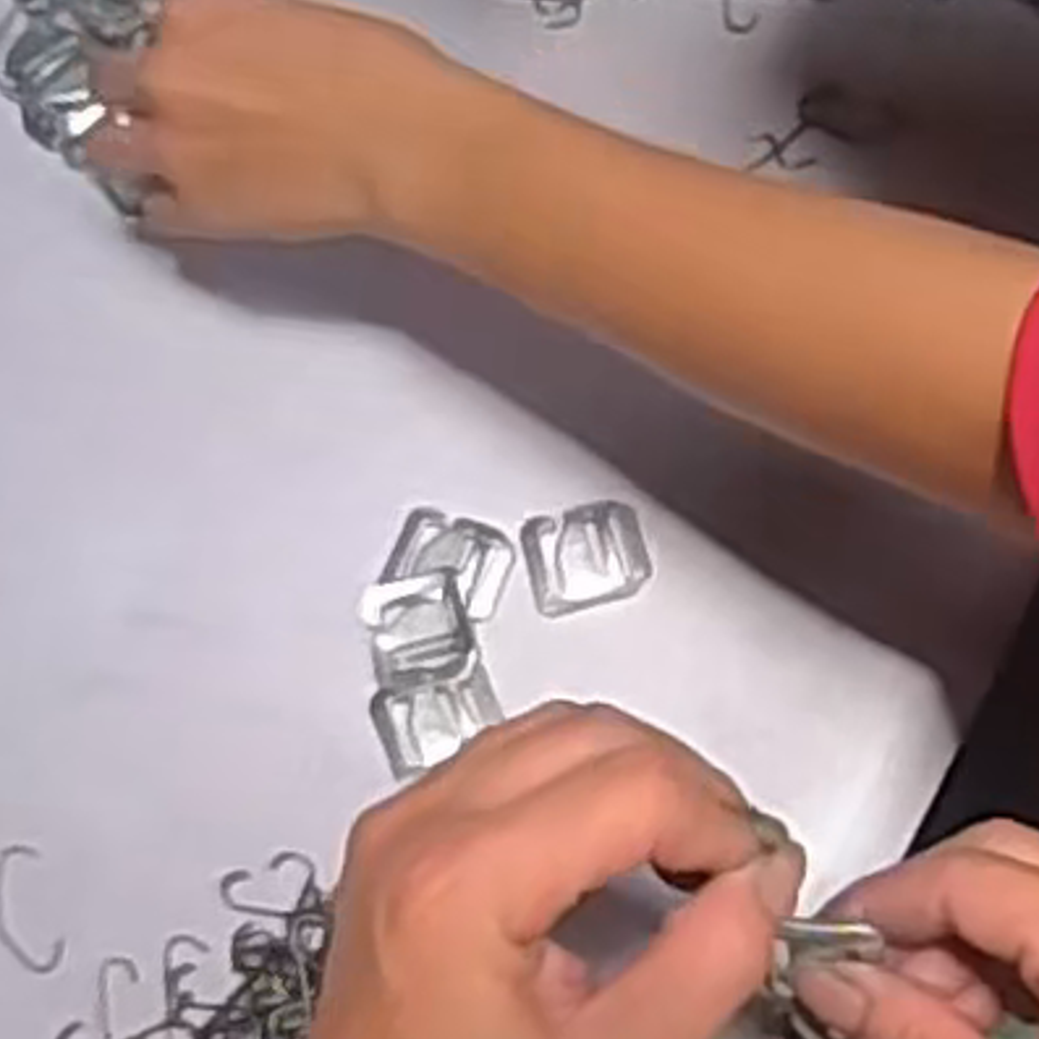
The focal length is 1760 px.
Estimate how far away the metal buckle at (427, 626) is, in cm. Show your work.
Endpoints: (419, 573), (419, 682)
True size ≈ 3.2 cm
Apparent size = 682 − 573 = 109 px
Distance = focal length × true size ÷ apparent size = 1760 × 3.2 ÷ 109 = 51.7 cm
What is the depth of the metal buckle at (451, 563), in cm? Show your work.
Endpoints: (394, 540), (509, 583)
True size ≈ 3.6 cm
Apparent size = √((509 − 394)² + (583 − 540)²) = 123 px
Distance = focal length × true size ÷ apparent size = 1760 × 3.6 ÷ 123 = 51.5 cm
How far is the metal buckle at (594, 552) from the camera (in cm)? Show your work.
Endpoints: (526, 576), (649, 541)
True size ≈ 3.8 cm
Apparent size = √((649 − 526)² + (576 − 541)²) = 128 px
Distance = focal length × true size ÷ apparent size = 1760 × 3.8 ÷ 128 = 52.2 cm
